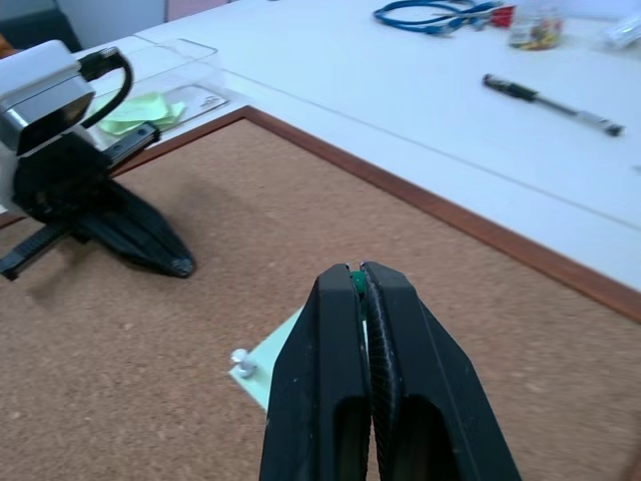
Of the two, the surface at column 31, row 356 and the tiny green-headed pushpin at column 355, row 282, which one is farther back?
The surface at column 31, row 356.
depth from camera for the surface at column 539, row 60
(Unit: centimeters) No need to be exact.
45cm.
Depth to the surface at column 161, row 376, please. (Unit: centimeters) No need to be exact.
19cm.
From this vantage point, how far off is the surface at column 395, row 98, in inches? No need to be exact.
16in.
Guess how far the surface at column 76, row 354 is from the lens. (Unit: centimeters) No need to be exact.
20cm.
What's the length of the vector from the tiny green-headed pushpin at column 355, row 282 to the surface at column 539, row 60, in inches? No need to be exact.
19in.
